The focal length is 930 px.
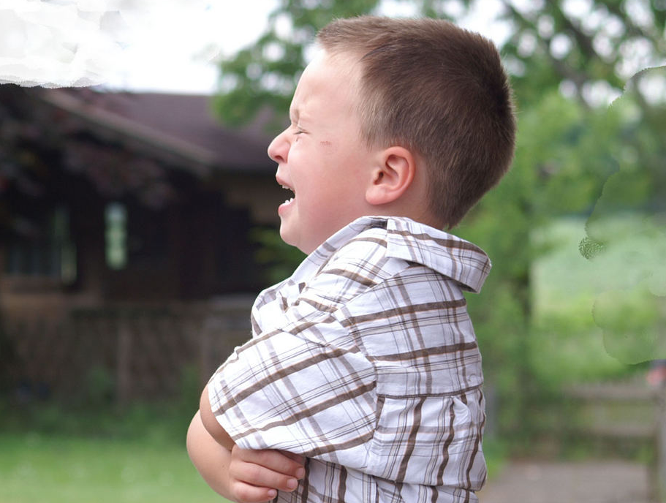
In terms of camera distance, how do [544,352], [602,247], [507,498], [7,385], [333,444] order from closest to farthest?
[333,444]
[602,247]
[507,498]
[544,352]
[7,385]

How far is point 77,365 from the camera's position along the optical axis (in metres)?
10.8

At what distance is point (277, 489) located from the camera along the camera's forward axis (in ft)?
3.47

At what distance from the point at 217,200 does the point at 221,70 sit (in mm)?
2421

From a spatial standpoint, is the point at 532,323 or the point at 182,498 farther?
the point at 532,323

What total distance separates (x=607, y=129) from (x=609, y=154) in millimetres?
512

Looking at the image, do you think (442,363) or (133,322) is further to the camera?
(133,322)

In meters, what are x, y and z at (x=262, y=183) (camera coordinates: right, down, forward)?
(-0.87, -0.85, 11.59)

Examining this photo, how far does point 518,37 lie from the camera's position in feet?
30.6

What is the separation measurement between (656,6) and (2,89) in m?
5.89

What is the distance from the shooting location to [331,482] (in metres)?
1.05

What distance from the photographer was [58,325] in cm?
1086

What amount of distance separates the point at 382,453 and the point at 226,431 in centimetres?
18

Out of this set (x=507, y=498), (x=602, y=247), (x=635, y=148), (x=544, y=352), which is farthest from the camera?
(x=544, y=352)

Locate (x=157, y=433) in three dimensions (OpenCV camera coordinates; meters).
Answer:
(-1.75, 1.81, 9.29)

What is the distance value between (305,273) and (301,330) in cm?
14

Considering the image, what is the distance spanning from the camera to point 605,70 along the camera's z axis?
28.6 ft

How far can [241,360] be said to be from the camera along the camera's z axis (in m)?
1.04

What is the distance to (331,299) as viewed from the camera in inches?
40.7

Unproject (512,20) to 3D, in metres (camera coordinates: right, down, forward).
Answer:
(1.78, -2.30, 9.32)

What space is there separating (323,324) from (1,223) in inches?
376

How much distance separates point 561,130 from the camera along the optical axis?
7328 mm
